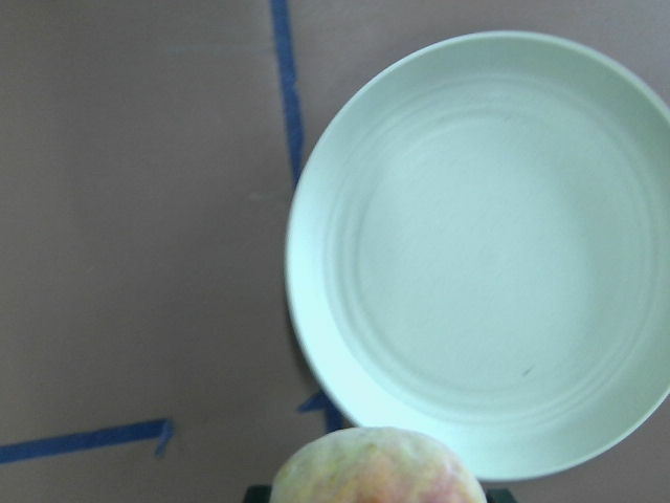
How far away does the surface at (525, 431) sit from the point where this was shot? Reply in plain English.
The depth of the surface at (525, 431) is 26.8 cm.
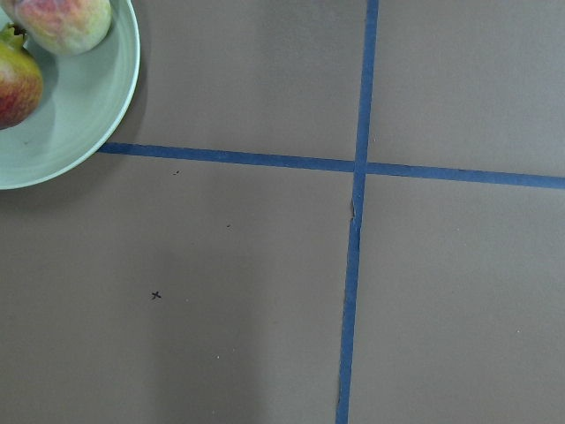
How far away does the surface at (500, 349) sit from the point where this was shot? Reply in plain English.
The depth of the surface at (500, 349) is 34.8 cm.
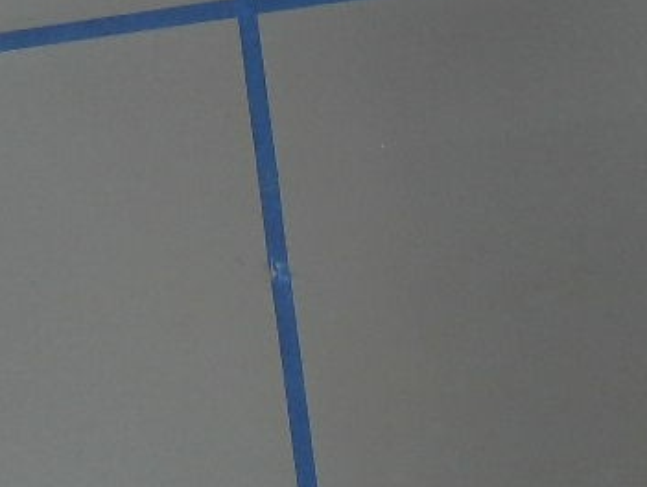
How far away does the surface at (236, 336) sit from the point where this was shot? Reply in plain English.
The depth of the surface at (236, 336) is 42.7 cm.
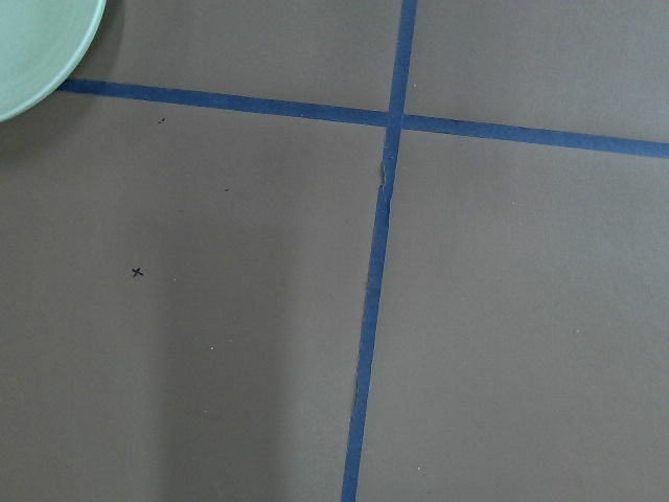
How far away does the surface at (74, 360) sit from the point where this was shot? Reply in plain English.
The depth of the surface at (74, 360) is 34.8 cm.
